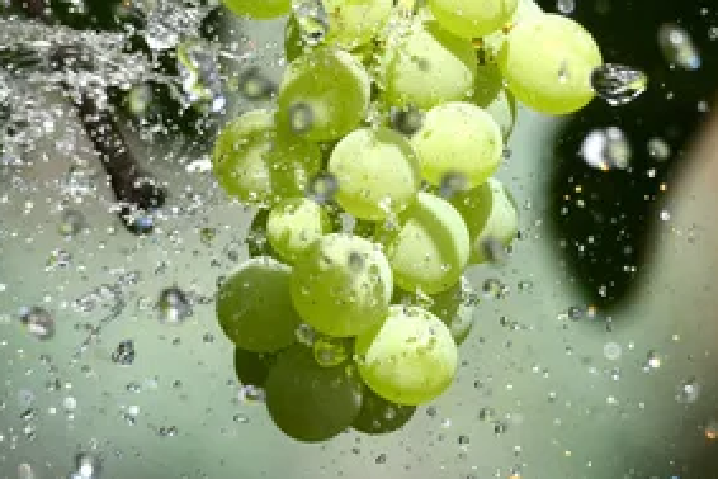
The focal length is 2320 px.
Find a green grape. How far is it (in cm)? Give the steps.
Location: (262, 160)
Opposite edges: (216, 145), (313, 176)
Apparent size = sqrt((313 - 216)**2 + (176 - 145)**2) = 102 px
Real size ~ 1.6 cm
Depth = focal length * real size / apparent size = 2320 * 1.6 / 102 = 36.4 cm
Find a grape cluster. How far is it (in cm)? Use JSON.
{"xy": [376, 168], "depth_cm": 35.4}
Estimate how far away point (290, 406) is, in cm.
37.5
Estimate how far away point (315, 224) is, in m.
0.363
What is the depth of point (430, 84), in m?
0.361
